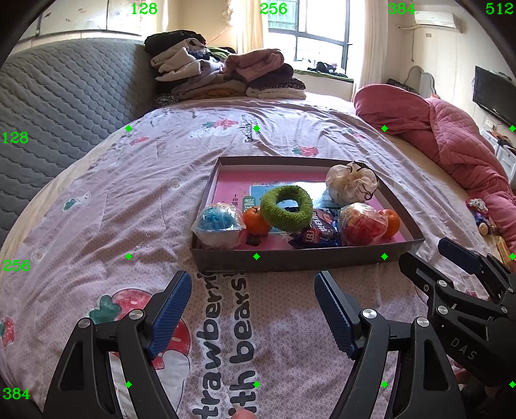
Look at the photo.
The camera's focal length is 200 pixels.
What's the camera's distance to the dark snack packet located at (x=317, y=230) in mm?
212 mm

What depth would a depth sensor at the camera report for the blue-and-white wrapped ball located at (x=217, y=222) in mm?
184 mm

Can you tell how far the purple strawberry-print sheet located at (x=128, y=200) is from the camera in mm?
294 mm

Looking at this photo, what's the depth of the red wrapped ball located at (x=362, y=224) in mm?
197 mm

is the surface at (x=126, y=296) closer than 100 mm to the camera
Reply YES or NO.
NO

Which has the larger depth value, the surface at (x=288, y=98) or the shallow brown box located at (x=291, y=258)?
the surface at (x=288, y=98)

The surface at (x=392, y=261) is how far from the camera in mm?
214 mm

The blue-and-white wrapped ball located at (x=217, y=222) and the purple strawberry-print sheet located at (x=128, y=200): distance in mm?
217 mm

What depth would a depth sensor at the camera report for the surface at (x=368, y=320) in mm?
67 mm

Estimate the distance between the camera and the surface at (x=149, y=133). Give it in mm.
535 mm

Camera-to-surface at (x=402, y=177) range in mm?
392 mm

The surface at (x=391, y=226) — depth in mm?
221 mm

